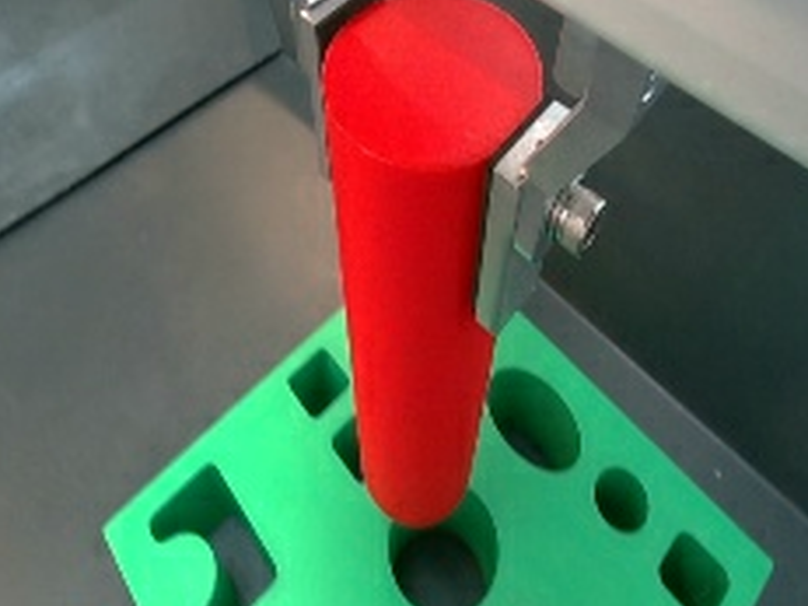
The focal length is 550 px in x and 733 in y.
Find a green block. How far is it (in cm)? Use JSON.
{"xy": [599, 565], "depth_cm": 25.4}
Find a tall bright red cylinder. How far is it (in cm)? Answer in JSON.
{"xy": [421, 89], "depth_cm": 12.5}
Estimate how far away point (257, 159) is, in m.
0.464
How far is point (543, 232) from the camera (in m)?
0.118
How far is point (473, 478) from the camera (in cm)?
27.5
